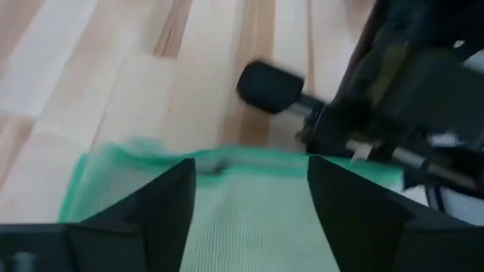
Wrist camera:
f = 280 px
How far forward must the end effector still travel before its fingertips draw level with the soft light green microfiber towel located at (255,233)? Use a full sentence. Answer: The forward distance from the fingertips along the tool axis to the soft light green microfiber towel located at (255,233) is 0.058 meters.
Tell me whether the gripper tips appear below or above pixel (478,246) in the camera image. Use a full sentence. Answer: The gripper tips appear above pixel (478,246) in the camera image.
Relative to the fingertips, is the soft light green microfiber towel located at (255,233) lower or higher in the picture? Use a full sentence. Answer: The soft light green microfiber towel located at (255,233) is lower in the picture.
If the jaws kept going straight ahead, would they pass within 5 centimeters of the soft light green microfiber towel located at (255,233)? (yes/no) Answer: No.
